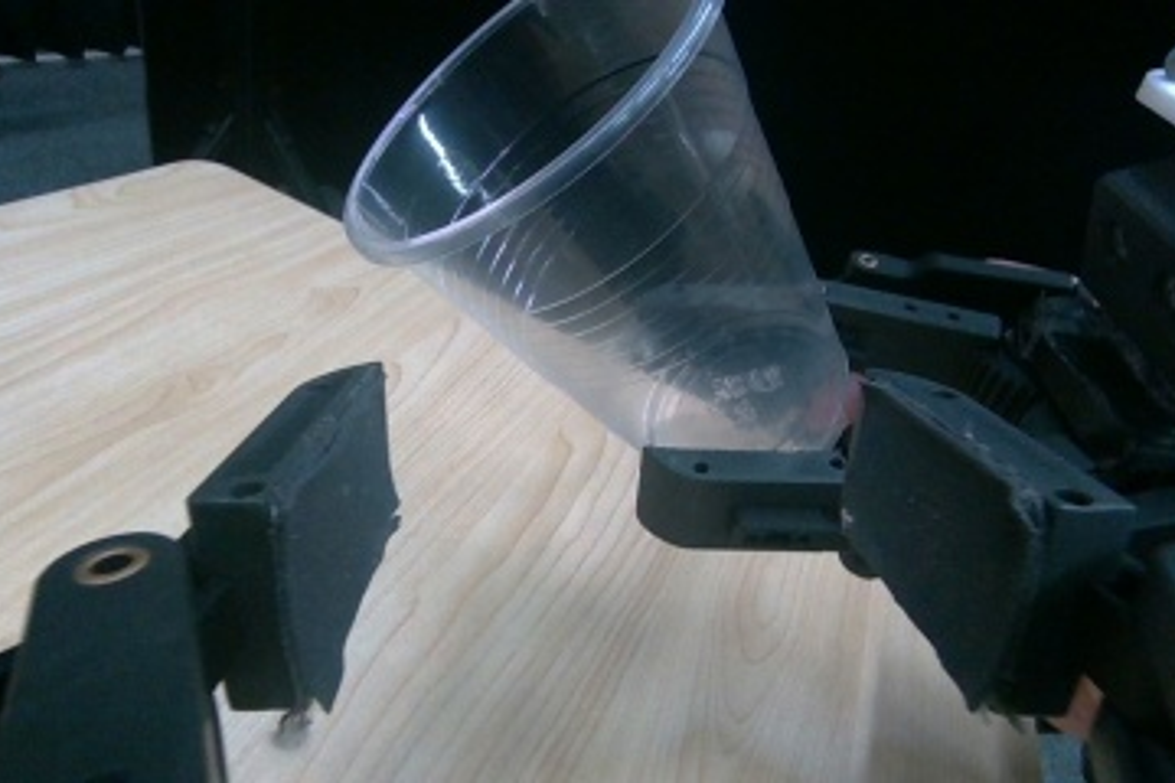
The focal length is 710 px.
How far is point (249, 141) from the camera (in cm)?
137.0
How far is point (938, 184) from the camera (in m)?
0.810
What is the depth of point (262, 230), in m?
0.466
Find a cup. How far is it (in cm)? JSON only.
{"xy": [566, 187], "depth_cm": 9.1}
